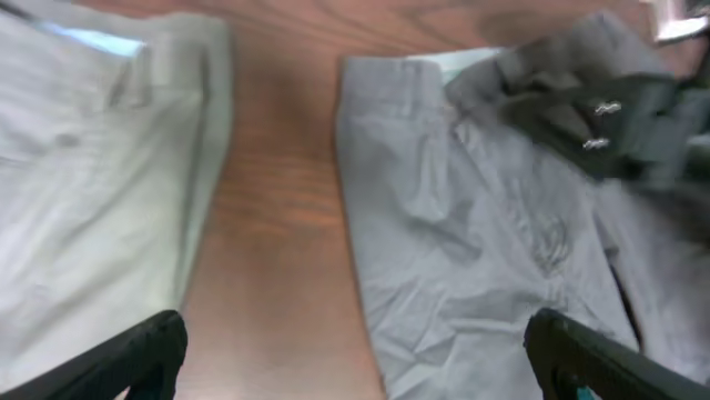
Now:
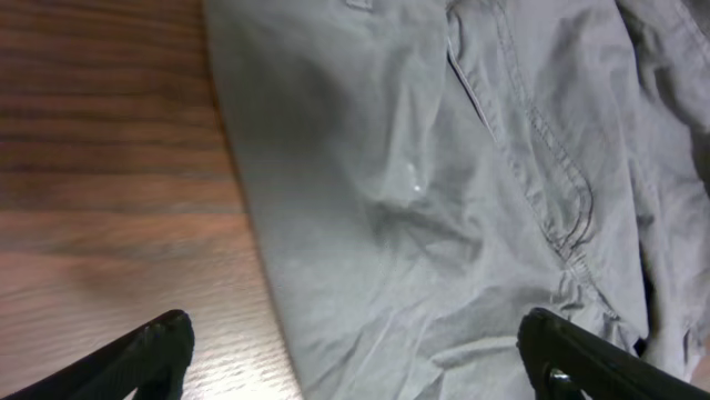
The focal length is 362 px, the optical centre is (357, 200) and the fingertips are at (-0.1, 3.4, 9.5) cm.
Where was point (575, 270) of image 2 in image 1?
[557, 280]
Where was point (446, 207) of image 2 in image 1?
[457, 225]
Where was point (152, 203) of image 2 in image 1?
[300, 203]
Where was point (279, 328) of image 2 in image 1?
[353, 273]
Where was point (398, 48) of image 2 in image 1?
[423, 136]
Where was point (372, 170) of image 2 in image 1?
[410, 197]
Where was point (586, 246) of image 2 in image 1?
[563, 263]
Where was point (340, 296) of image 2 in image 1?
[388, 261]
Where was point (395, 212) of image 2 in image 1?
[425, 223]
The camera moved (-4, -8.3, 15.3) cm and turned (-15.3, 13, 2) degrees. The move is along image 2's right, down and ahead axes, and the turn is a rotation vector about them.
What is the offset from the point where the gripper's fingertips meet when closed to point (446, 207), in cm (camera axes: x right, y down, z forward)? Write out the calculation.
In image 1: (457, 225)
Lens distortion: small
Corrected for the turn = (457, 225) rotated by (15.3, -13, -2) degrees = (372, 126)
Parallax in y = 126 - 207 = -81 px
Pixels from centre = 126 - 200 = -74 px
Depth = (focal length * move down - pixels from centre * move ahead) / parallax = (362 * (-8.3) - (-74) * 15.3) / (-81) = (-3004.6 - (-1132.2)) / (-81) = -1872.4 / (-81) = 23.1 cm
Right of the camera = (x - centre x) * depth / focal length = (446 - 357) * 23.1 / 362 = 5.7 cm
Down from the camera = (y - centre y) * depth / focal length = (207 - 200) * 23.1 / 362 = 0.4 cm
From the fingertips = (right, down, depth) - fingertips = (5.7, 0.4, 23.1) - (-0.1, 3.4, 9.5) = (5.8, -3.0, 13.6) cm
Between the fingers? no
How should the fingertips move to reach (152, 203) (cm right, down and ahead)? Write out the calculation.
In image 1: (300, 203)
Lens distortion: small
Corrected for the turn = (300, 203) rotated by (15.3, -13, -2) degrees = (205, 104)
Parallax in y = 104 - 203 = -99 px
Pixels from centre = 104 - 200 = -96 px
Depth = (focal length * move down - pixels from centre * move ahead) / parallax = (362 * (-8.3) - (-96) * 15.3) / (-99) = (-3004.6 - (-1468.8)) / (-99) = -1535.8 / (-99) = 15.5 cm
Right of the camera = (x - centre x) * depth / focal length = (152 - 357) * 15.5 / 362 = -8.8 cm
Down from the camera = (y - centre y) * depth / focal length = (203 - 200) * 15.5 / 362 = 0.1 cm
From the fingertips = (right, down, depth) - fingertips = (-8.8, 0.1, 15.5) - (-0.1, 3.4, 9.5) = (-8.7, -3.3, 6.0) cm
Between the fingers? no
